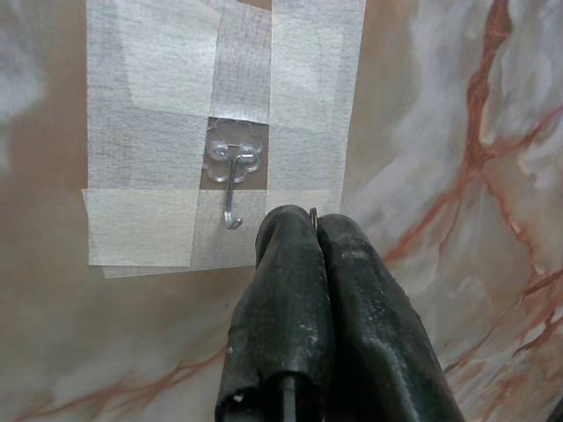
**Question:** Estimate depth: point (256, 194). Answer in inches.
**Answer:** approximately 5.4 inches

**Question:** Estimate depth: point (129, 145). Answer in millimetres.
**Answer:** approximately 111 millimetres

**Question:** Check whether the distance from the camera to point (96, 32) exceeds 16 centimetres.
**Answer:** no

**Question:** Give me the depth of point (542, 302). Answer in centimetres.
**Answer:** approximately 30.0 centimetres

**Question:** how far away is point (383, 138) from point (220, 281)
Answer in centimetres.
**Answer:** approximately 9.2 centimetres

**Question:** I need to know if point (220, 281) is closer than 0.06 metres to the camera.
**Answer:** no

